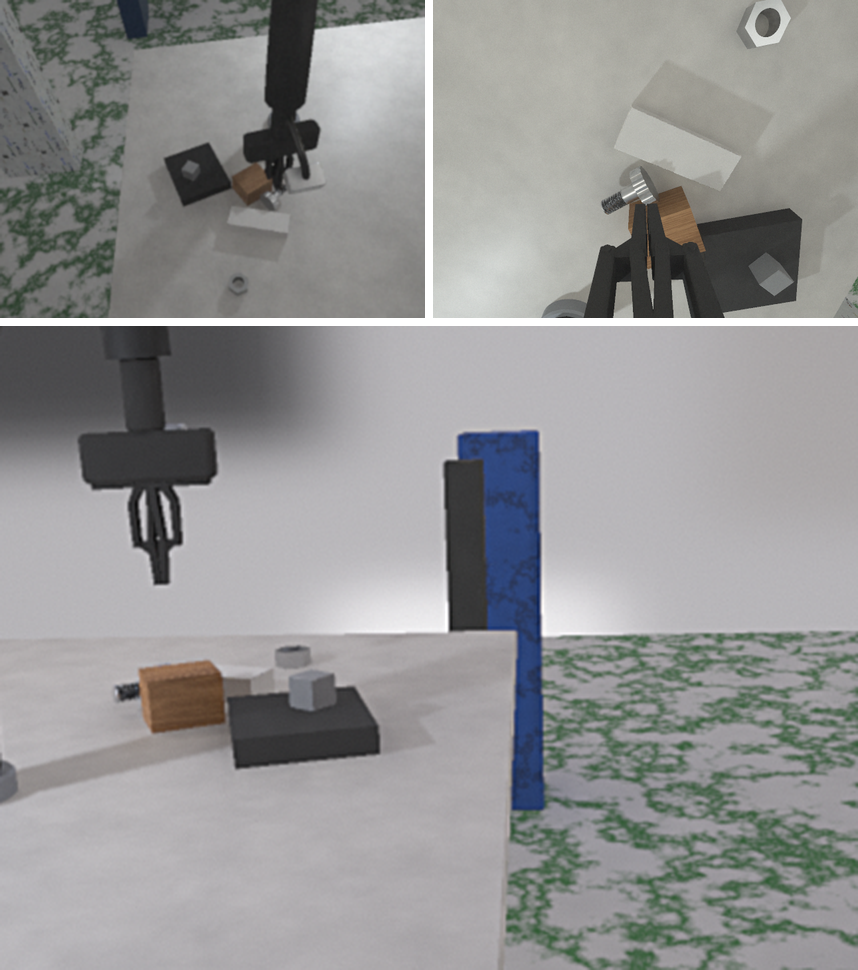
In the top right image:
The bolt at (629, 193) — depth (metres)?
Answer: 0.262 m
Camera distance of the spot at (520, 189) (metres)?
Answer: 0.291 m
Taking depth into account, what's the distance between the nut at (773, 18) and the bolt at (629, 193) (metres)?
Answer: 0.235 m
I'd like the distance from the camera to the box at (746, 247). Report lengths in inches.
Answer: 11.9 in
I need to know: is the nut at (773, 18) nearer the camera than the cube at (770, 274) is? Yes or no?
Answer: yes
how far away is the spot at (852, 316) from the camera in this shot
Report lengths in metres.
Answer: 1.207 m
